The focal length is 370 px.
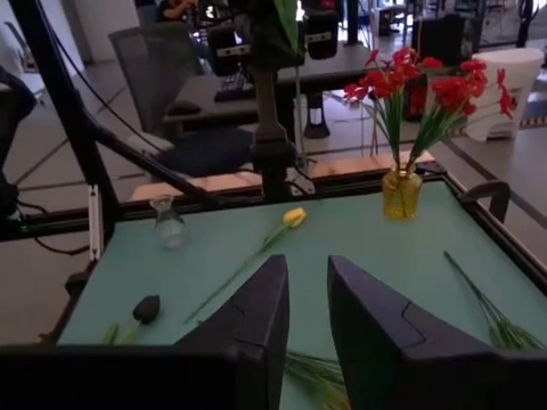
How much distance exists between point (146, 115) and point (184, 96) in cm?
43.8

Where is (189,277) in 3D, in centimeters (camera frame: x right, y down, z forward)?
(-14.5, 12.6, 64.2)

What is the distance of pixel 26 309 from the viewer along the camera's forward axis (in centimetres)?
185.3

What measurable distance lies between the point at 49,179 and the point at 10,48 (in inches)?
122.59

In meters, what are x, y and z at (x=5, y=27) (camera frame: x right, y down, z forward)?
(-3.576, -2.358, 4.902)

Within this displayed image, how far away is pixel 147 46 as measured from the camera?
5.746 ft

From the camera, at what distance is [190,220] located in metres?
0.789

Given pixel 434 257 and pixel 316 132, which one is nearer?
pixel 434 257

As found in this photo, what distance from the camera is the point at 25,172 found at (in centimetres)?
332.3

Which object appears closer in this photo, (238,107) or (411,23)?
(238,107)

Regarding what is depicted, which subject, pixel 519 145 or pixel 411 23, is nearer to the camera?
pixel 519 145

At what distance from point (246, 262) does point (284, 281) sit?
57.9 cm

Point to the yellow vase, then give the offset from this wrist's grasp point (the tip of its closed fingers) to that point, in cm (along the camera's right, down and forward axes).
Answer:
(399,197), offset (22.8, -3.3, 59.2)

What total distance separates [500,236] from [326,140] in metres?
2.711

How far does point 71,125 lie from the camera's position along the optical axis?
68.9cm

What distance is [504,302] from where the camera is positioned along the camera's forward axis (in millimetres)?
525

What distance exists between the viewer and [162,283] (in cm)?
63.6

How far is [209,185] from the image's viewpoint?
93.0cm
